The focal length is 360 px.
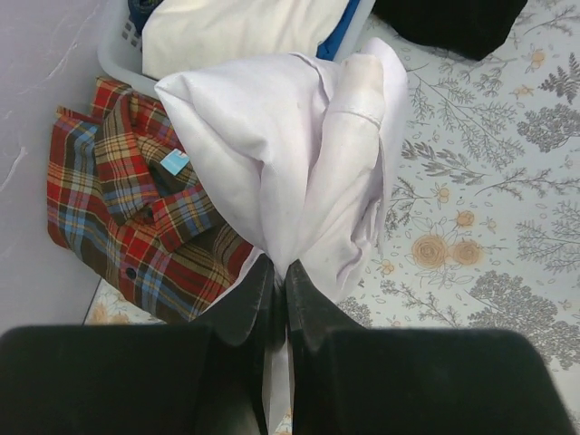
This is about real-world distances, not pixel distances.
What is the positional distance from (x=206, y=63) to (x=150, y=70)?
73mm

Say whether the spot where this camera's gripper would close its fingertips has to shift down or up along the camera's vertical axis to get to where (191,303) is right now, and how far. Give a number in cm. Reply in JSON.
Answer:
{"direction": "down", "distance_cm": 5.9}

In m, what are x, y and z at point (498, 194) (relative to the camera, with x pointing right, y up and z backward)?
(0.249, 0.030, -0.406)

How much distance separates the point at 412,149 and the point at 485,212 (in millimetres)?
110

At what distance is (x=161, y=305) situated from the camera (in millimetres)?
356

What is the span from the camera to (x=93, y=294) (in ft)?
1.744

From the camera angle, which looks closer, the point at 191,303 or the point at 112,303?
the point at 191,303

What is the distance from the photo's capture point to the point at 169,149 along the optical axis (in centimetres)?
35.1

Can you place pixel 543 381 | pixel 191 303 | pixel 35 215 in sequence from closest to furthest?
pixel 543 381, pixel 191 303, pixel 35 215

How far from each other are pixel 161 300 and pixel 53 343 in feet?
1.123

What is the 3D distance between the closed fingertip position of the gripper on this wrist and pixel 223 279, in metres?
0.190

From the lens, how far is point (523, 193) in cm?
40.1

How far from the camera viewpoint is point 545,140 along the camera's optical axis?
403mm

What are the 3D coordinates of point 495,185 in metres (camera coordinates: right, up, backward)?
(0.245, 0.041, -0.407)

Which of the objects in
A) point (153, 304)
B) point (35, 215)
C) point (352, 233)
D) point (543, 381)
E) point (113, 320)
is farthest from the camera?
point (113, 320)

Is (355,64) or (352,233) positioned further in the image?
(352,233)

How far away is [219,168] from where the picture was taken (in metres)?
0.126

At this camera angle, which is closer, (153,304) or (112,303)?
(153,304)

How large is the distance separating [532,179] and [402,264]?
0.175m

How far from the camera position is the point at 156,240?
35.1 centimetres

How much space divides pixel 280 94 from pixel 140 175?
250 millimetres

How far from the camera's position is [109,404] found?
0.096 feet

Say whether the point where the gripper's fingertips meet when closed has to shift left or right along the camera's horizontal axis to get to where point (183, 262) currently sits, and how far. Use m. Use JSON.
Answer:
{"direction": "left", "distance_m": 0.093}

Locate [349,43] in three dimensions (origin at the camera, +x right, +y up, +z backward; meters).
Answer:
(0.064, 0.171, -0.341)

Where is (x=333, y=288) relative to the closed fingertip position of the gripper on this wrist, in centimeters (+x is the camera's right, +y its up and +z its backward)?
(2.5, -1.4, -1.6)

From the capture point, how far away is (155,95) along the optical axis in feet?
1.211

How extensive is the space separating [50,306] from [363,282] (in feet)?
1.317
